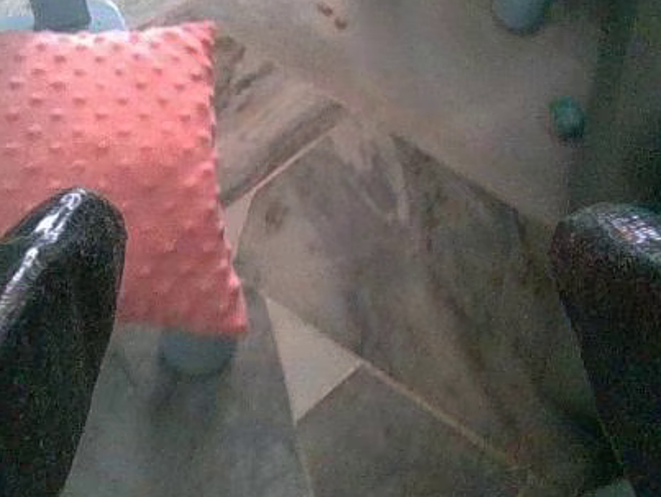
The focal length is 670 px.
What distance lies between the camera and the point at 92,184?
1.354ft

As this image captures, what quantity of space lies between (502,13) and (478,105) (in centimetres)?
17.6

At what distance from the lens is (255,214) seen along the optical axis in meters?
0.86

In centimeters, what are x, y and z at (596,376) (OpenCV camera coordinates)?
(3.8, 1.8, 9.9)

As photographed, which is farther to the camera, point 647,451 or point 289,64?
point 289,64

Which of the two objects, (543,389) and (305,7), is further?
(305,7)

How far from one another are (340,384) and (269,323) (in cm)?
10.9

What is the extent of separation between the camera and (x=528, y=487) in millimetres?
788

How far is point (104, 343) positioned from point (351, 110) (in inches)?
34.60

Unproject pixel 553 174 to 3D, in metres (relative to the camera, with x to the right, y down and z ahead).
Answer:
(0.315, -0.105, 0.958)

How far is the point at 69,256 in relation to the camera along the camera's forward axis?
77mm

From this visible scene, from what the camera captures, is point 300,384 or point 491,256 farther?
point 491,256

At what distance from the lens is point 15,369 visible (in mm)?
65

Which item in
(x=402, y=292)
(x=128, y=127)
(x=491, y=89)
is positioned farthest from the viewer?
(x=491, y=89)

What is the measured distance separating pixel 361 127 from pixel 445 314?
0.28 metres

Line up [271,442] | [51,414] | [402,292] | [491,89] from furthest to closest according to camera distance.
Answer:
[491,89]
[402,292]
[271,442]
[51,414]

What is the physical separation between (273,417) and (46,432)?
0.71 metres

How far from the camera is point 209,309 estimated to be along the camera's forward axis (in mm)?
448

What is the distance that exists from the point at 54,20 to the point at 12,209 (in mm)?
255

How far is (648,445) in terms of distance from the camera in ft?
0.28

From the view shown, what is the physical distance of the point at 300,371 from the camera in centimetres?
78.9

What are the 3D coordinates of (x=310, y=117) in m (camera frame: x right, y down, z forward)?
(-0.027, -0.185, 0.929)

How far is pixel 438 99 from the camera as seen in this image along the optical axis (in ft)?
3.21
